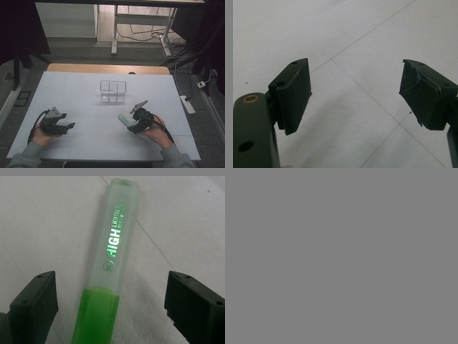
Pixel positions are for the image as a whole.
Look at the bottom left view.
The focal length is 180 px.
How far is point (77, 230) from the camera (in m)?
0.135
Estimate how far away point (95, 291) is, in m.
0.112
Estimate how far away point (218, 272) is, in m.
0.127
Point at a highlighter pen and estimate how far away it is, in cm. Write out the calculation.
Location: (106, 282)
Edges: (88, 264), (123, 271)
Span in the image = sqrt((123 - 88)^2 + (271 - 264)^2) = 36 px
Real span: about 2.3 cm
Depth = focal length * real span / span in the image = 180 * 2.3 / 36 = 11.5 cm
